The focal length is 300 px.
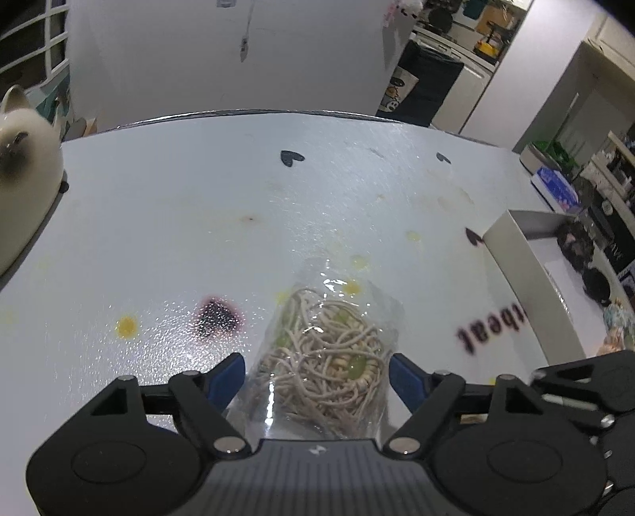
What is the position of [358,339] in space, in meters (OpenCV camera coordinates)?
(0.028, 0.033, 0.193)

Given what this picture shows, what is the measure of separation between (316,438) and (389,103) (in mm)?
1342

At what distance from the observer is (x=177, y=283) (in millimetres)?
189

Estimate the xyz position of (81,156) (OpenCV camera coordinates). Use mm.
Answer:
(-262, -149, 227)

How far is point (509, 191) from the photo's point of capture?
429 mm

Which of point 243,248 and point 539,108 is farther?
point 539,108

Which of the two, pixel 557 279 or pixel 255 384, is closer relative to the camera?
pixel 255 384

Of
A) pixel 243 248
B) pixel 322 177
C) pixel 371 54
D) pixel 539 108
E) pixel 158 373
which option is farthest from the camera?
pixel 539 108

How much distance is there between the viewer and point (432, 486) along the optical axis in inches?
1.79

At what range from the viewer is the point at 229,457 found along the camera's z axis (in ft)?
0.188

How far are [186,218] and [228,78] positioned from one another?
830 mm

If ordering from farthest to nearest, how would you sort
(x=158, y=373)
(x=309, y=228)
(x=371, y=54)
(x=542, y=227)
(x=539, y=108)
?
(x=539, y=108), (x=371, y=54), (x=542, y=227), (x=309, y=228), (x=158, y=373)

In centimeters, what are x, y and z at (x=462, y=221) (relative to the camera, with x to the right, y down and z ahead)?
(17.8, -8.3, 32.2)

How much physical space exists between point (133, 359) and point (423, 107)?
1.500 m

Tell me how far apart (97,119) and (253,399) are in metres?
1.024

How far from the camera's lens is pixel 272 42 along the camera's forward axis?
679mm

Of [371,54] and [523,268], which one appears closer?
[523,268]

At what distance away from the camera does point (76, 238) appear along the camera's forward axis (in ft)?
0.595

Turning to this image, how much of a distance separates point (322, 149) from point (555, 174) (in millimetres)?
563

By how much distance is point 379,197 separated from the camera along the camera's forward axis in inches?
11.67

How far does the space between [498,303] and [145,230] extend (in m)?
0.336

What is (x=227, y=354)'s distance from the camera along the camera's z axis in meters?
0.174

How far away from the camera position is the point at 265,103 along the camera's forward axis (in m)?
0.875
